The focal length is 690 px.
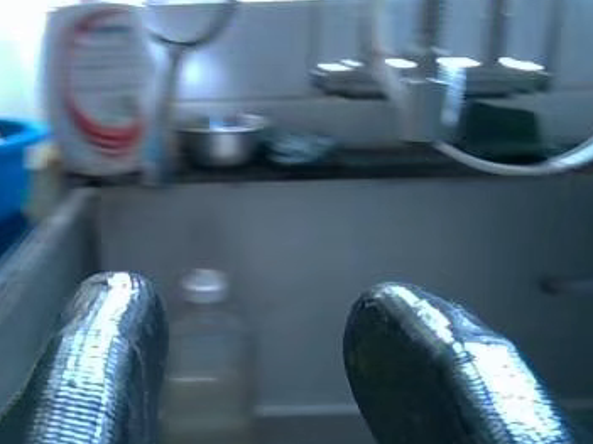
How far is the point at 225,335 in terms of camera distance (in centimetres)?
51.7

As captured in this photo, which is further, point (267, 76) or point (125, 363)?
point (267, 76)

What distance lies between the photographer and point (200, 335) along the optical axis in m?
0.509

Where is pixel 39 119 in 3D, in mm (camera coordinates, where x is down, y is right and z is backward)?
(-84, -209, -535)

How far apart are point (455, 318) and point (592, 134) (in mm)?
597

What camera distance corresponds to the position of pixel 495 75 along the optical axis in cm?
56.5

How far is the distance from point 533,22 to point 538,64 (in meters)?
0.034

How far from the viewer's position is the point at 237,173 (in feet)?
1.811

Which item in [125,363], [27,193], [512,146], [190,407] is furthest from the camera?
[512,146]

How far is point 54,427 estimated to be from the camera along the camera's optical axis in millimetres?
59

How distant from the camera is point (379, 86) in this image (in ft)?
1.805

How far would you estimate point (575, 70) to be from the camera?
601 millimetres

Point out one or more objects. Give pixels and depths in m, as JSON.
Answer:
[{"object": "red-capped dish-soap bottle", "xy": [100, 76], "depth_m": 0.518}]

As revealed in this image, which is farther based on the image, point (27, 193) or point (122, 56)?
point (122, 56)

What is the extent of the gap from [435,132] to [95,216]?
0.941 ft

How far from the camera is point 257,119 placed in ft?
1.893

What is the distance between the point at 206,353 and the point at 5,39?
295mm

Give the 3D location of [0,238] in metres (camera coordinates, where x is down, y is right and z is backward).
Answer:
(0.010, -0.179, -0.391)
